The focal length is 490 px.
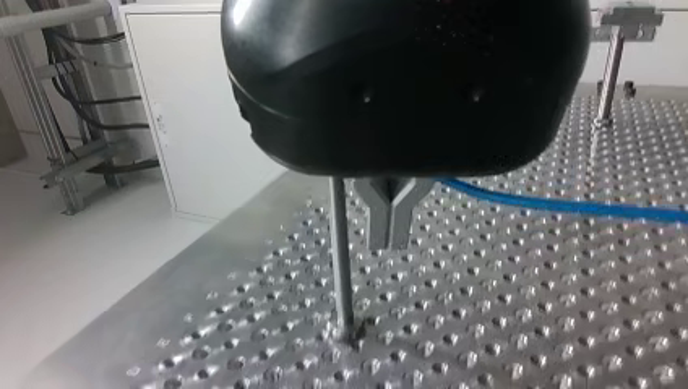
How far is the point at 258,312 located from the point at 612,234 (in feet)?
0.745

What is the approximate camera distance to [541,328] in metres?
0.245

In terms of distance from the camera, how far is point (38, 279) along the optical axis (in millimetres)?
1545

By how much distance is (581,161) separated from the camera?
418 mm

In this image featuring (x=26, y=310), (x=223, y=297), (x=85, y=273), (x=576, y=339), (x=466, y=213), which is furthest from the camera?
(x=85, y=273)

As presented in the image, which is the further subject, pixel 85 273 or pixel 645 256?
pixel 85 273

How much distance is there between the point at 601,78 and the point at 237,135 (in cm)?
101.0

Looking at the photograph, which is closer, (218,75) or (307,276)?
(307,276)

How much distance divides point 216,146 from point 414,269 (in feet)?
4.586

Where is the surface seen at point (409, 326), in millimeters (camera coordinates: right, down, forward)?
(31, 62, 252)

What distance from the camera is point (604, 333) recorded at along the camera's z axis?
24.3 cm

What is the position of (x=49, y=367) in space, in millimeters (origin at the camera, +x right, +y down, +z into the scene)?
(-144, 78, 238)

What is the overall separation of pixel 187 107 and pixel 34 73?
1.899ft

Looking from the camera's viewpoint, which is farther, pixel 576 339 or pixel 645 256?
pixel 645 256

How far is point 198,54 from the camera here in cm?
143.8

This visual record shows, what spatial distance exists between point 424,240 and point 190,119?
1399mm

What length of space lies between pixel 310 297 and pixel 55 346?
127.5 cm

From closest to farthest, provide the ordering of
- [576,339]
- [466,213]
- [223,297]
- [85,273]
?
1. [576,339]
2. [223,297]
3. [466,213]
4. [85,273]

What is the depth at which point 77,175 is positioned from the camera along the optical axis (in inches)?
78.39

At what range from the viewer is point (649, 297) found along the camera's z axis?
26.1 cm

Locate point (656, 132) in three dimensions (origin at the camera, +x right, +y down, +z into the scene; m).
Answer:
(0.292, -0.069, 0.469)

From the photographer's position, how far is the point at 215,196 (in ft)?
5.616

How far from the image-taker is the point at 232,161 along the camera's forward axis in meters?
1.601
